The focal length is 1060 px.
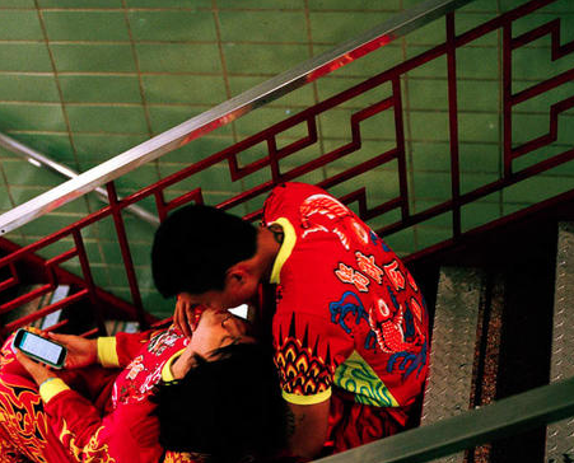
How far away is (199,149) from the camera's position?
456 cm

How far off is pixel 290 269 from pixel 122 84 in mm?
2124

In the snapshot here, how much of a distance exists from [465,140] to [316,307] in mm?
2015

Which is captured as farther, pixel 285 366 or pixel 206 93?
pixel 206 93

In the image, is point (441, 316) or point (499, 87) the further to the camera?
point (499, 87)

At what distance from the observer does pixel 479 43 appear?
411 centimetres

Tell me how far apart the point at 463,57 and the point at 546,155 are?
0.53 m

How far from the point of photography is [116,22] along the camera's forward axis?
14.1 feet

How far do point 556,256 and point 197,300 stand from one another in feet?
4.10

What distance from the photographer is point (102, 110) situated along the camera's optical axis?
458cm

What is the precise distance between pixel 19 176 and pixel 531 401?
12.0 ft

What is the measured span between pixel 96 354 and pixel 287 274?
92 centimetres

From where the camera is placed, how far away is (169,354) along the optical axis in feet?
9.60

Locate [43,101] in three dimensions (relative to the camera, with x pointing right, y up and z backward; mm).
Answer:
(-1072, 575, -4611)

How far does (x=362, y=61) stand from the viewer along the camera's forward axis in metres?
4.23

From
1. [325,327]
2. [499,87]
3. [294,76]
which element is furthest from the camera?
[499,87]

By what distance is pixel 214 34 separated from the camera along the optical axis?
4268mm

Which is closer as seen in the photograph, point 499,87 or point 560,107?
point 560,107

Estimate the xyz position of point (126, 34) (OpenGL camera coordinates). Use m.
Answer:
(-0.66, 0.81, -4.34)

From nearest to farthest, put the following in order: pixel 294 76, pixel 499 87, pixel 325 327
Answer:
pixel 325 327 → pixel 294 76 → pixel 499 87

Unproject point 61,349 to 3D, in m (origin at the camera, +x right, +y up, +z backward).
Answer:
(-0.68, -0.35, -3.13)

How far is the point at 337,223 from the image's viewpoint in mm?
2741

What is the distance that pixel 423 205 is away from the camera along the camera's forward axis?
456 cm
